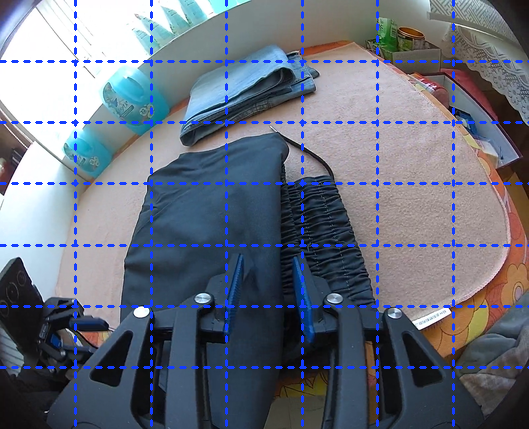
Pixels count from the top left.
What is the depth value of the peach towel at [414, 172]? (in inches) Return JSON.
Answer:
{"estimate_in": 6.7}
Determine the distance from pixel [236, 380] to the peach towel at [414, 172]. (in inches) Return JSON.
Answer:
{"estimate_in": 9.4}
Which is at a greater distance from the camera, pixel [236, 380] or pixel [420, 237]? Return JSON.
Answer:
{"estimate": "pixel [420, 237]"}
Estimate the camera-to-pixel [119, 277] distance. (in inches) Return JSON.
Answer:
{"estimate_in": 10.2}
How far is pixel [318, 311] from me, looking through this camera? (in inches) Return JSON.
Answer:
{"estimate_in": 2.7}
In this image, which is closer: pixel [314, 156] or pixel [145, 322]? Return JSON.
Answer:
{"estimate": "pixel [145, 322]"}
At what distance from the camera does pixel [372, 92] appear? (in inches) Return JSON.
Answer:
{"estimate_in": 9.6}
